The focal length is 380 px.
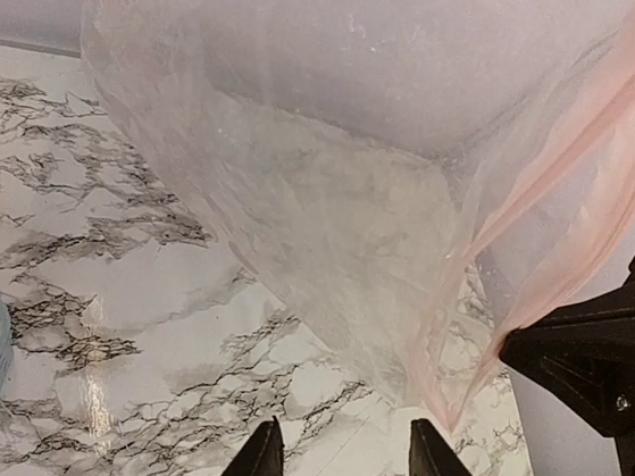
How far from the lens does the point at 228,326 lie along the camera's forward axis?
0.336 m

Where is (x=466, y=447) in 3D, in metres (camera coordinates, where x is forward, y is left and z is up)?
(0.434, -0.195, -0.281)

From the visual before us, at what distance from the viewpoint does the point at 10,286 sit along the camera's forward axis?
23.4cm

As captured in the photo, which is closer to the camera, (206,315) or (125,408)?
(125,408)

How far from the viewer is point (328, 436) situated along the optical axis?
1.109 feet

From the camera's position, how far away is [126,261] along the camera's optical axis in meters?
0.305

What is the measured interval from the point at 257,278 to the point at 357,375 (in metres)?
0.148

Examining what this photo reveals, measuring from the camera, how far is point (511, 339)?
125 mm

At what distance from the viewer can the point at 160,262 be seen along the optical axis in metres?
0.324

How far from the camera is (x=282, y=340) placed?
14.24 inches

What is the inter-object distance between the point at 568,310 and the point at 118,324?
303 millimetres

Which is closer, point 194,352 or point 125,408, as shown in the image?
point 125,408

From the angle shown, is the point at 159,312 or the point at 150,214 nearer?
the point at 159,312

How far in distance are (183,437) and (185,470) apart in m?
0.027

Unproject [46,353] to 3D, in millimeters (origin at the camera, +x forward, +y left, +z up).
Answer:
(232, 207, -86)

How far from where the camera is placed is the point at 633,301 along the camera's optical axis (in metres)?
0.112

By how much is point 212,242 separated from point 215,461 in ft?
0.663

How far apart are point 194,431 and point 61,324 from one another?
135mm

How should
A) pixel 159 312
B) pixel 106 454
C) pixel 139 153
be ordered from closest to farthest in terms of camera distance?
pixel 106 454 < pixel 159 312 < pixel 139 153

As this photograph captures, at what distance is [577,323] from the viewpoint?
0.384 feet

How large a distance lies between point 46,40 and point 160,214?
270 millimetres

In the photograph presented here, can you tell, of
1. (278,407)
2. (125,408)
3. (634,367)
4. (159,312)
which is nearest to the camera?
(634,367)

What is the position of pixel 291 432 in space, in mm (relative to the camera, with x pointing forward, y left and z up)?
(320, 26, -177)
